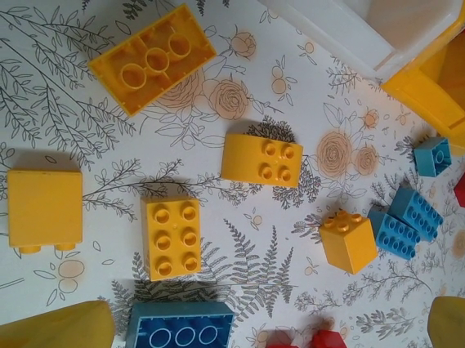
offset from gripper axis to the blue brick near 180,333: 5.8 cm left; 10.1 cm down.
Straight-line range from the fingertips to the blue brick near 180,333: 14.1 cm.
